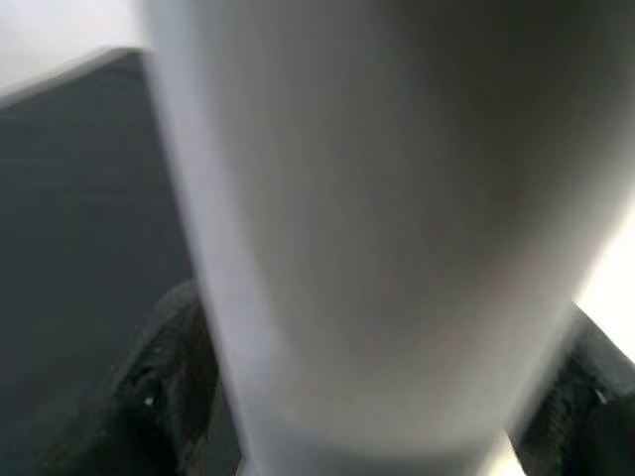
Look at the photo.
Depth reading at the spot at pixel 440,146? 0.053 metres
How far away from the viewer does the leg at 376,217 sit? 0.056 metres
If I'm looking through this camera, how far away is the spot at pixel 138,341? 0.066 metres
